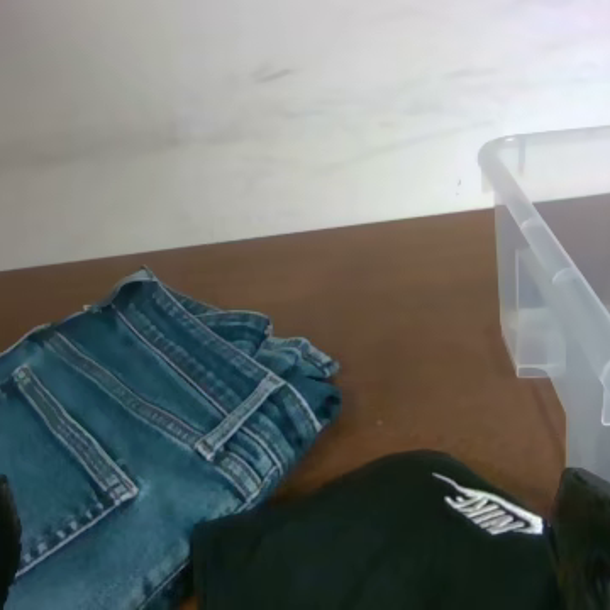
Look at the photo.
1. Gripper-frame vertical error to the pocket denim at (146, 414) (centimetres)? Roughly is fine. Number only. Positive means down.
13
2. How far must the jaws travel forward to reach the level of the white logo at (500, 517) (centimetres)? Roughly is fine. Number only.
9
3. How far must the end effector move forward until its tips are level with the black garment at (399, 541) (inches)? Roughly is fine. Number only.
4
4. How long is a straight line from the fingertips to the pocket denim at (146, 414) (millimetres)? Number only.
252
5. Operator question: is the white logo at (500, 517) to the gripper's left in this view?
no
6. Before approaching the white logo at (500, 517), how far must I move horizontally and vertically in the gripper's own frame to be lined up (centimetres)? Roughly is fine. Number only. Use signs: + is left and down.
(-9, 10)
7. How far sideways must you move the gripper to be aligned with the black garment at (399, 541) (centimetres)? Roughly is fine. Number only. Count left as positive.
-5
